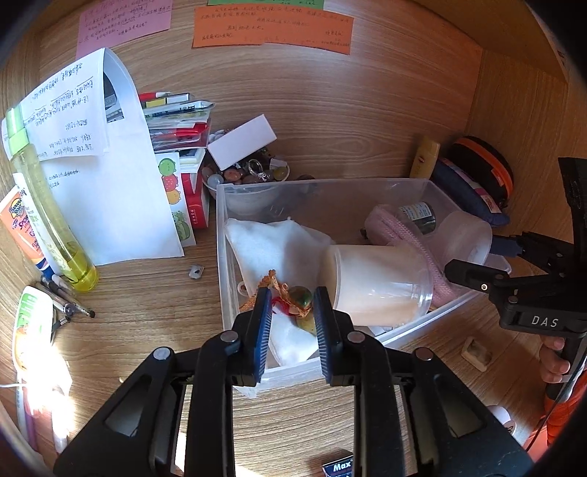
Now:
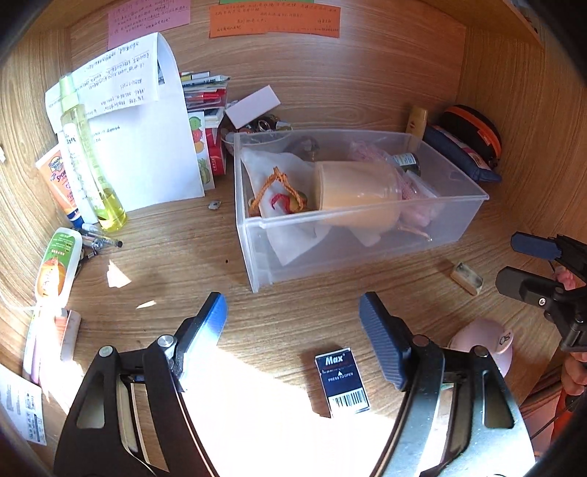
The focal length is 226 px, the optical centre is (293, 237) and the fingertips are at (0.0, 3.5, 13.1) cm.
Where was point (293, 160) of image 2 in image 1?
[294, 231]
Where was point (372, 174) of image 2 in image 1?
[401, 269]
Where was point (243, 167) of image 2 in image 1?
[228, 246]
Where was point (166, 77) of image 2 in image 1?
[126, 110]
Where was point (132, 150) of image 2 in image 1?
[94, 200]
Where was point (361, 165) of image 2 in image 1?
[387, 253]
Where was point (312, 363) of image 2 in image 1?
[319, 468]
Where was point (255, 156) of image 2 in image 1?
[246, 234]
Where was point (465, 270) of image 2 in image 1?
[476, 348]
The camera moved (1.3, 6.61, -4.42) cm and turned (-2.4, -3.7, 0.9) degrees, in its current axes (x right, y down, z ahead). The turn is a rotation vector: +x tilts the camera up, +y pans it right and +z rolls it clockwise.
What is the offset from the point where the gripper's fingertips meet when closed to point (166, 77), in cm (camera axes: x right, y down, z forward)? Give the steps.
Same point in image 1: (126, 110)
Lens distortion: too large to triangulate
Depth ≈ 15.6 cm
Right of the camera ≈ -12.7 cm
Down from the camera ≈ -16.1 cm
From the fingertips = (right, down, depth) − fingertips = (-12.7, -16.1, 15.6) − (0.0, 3.5, 13.1) = (-12.7, -19.6, 2.5) cm
Between the fingers? no
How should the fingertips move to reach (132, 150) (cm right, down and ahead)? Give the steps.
Same point in image 1: (94, 200)
Lens distortion: too large to triangulate
Depth ≈ 20.6 cm
Right of the camera ≈ -19.4 cm
Down from the camera ≈ -10.5 cm
From the fingertips = (right, down, depth) − fingertips = (-19.4, -10.5, 20.6) − (0.0, 3.5, 13.1) = (-19.4, -14.0, 7.5) cm
Between the fingers? no
